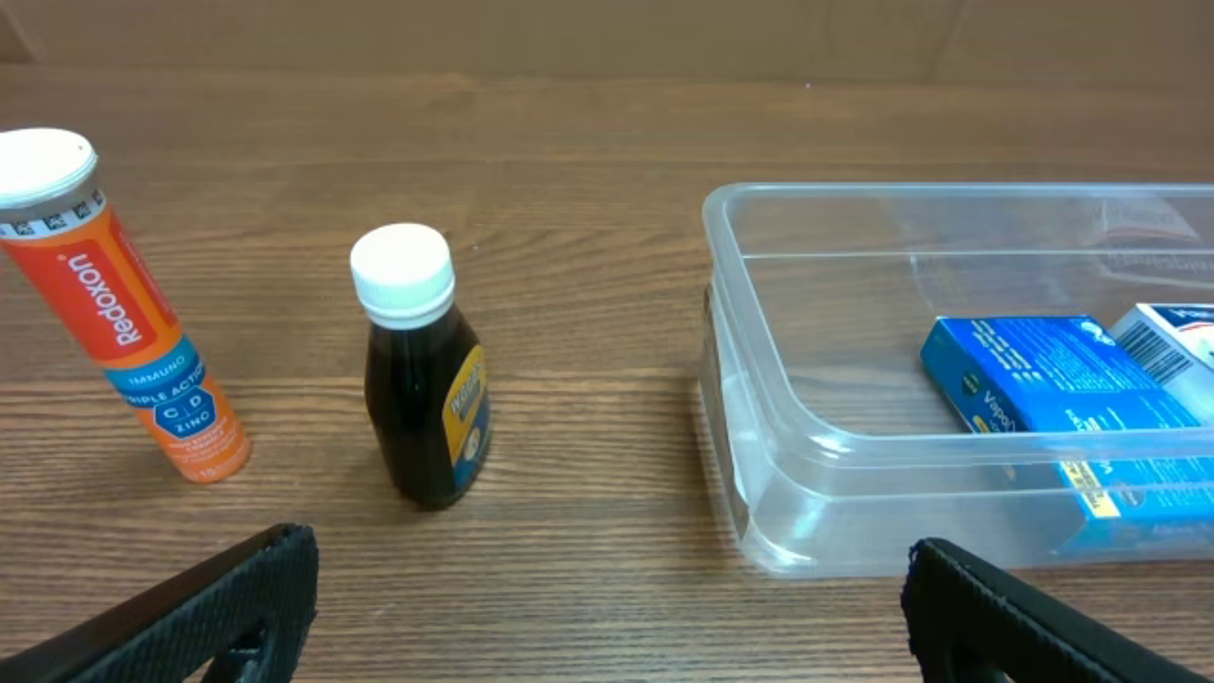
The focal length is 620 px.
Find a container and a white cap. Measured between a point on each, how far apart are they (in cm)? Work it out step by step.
Container: pixel (858, 471), depth ≈ 17.6 cm
White cap: pixel (399, 255), depth ≈ 18.5 cm
Offset in the image plane ≈ 14.9 cm
Depth offset = 18.5 - 17.6 = 0.9 cm
Distance = √(offset in the image plane² + depth offset²) = √(14.9² + 0.9²) = 14.9 cm
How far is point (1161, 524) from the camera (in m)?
0.216
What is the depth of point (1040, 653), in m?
0.066
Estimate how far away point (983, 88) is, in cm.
59.9
